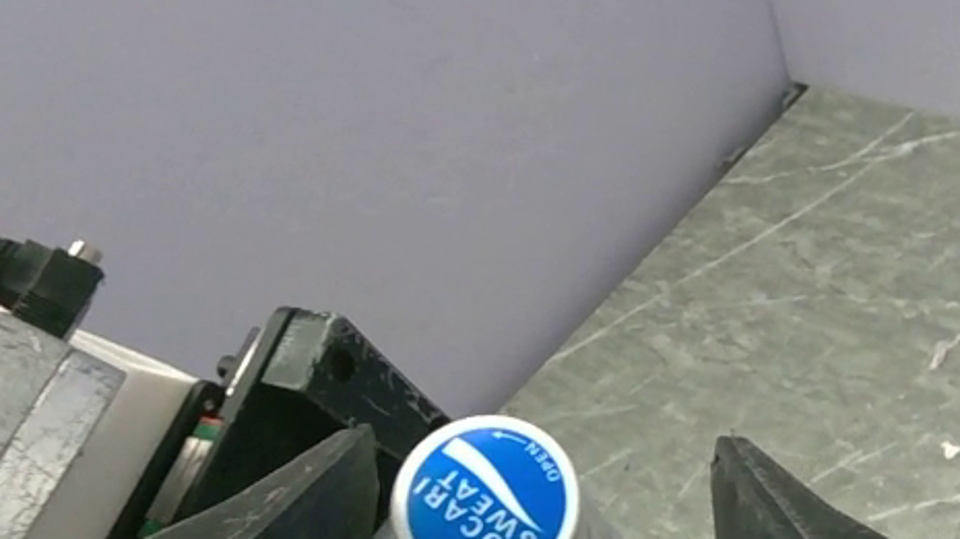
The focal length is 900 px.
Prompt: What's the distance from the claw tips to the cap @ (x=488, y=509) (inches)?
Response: 0.7

